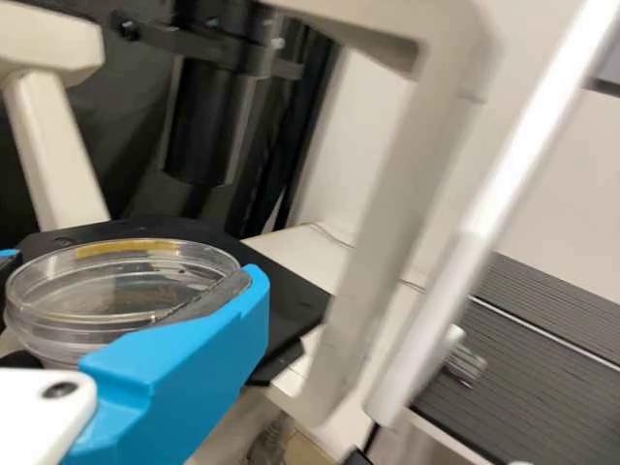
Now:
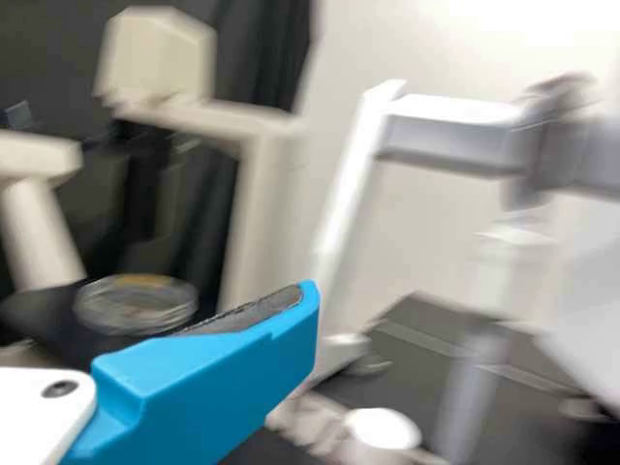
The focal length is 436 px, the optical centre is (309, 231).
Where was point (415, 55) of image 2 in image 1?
out of view
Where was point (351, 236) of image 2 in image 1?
[514, 213]
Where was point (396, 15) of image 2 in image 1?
out of view
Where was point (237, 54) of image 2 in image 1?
out of view
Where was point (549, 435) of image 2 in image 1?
out of view
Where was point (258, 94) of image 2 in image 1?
out of view
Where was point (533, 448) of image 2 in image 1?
out of view
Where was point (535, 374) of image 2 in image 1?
out of view
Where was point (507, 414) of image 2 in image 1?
out of view
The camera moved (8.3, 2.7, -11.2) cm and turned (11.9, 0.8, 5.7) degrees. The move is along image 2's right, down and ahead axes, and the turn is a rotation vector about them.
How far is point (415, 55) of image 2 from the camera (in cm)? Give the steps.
In image 1: out of view, so can't triangulate
Estimated depth: about 101.4 cm
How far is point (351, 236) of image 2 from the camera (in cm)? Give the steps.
In image 1: (514, 213)
Lens distortion: small
Corrected for the turn = (514, 213) rotated by (-11.9, -0.8, -5.7) degrees = (510, 284)
Disparity in x = 510 - 351 = 159 px
Pixels from centre = 510 - 309 = 201 px
Depth = (focal length * move right - pixels from centre * move ahead) / disparity = (436 * 8.3 - 201 * (-11.2)) / 159 = (3618.8 - (-2251.2)) / 159 = 5870 / 159 = 36.9 cm
